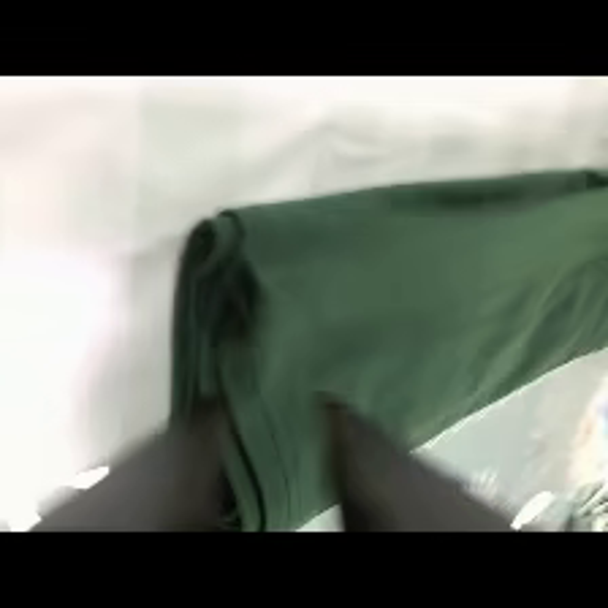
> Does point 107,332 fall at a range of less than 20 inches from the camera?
Yes.
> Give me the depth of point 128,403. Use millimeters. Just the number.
208
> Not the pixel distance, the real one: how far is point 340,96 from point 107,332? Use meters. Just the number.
0.124
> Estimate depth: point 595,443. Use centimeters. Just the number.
76.8
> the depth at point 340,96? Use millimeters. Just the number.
243
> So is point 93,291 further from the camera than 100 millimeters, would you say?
Yes.
